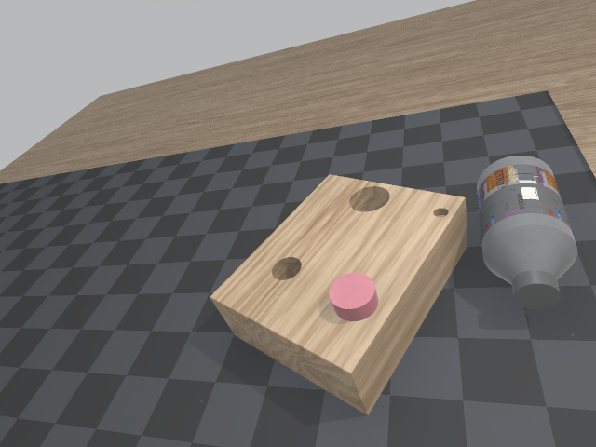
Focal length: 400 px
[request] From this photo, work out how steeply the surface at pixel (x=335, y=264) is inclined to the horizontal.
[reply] 0°.
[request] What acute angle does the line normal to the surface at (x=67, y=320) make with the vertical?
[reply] 0°.
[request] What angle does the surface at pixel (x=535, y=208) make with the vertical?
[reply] 80°.
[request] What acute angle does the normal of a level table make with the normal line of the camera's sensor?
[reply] 53°.
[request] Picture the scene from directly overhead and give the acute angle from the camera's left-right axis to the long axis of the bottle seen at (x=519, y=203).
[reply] 74°.
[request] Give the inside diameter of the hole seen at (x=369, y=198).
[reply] 4 cm.
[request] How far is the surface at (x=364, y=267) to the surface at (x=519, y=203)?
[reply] 14 cm.
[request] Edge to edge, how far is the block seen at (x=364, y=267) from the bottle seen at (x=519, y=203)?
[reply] 1 cm.
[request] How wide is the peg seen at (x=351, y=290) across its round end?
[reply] 3 cm.
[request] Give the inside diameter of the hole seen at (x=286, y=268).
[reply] 3 cm.
